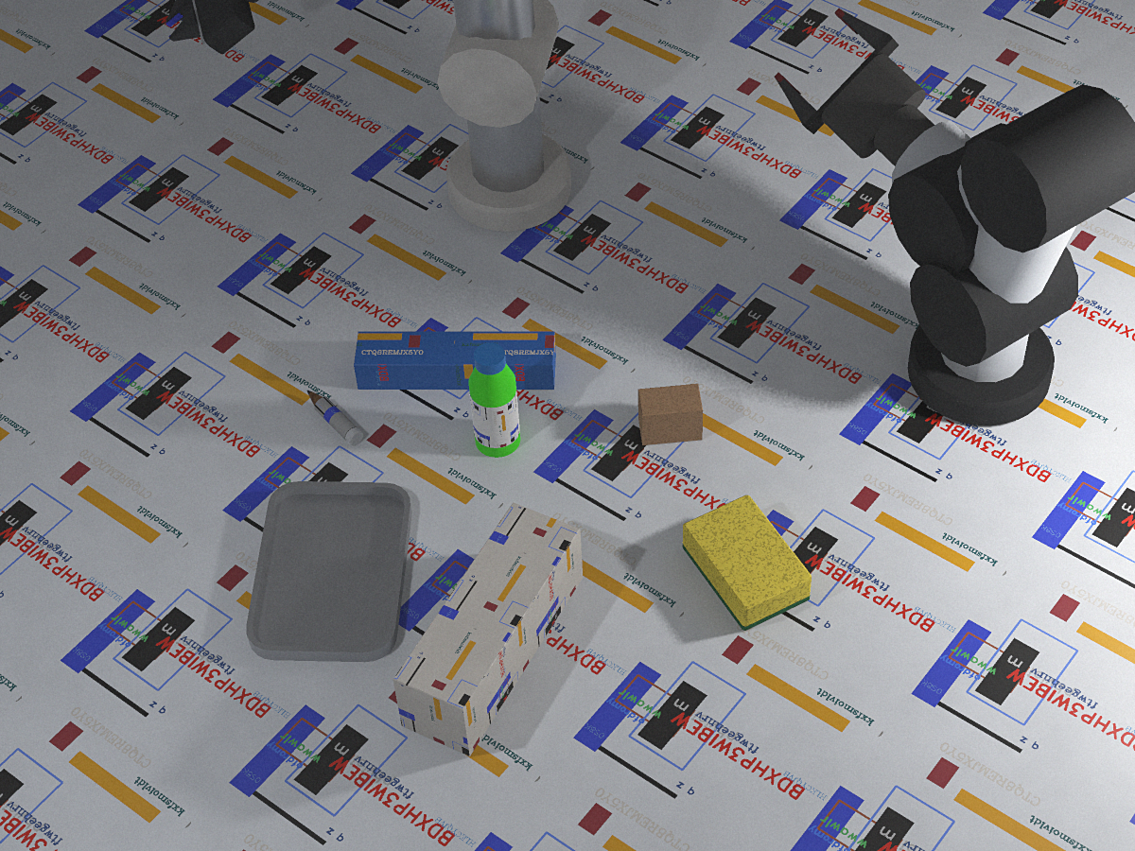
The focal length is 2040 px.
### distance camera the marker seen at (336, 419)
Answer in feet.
6.7 feet

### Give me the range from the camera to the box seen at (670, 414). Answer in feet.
6.6 feet

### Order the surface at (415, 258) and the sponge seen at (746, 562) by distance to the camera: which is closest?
the sponge seen at (746, 562)

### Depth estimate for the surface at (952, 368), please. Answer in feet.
6.7 feet

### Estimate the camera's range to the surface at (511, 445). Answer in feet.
6.7 feet

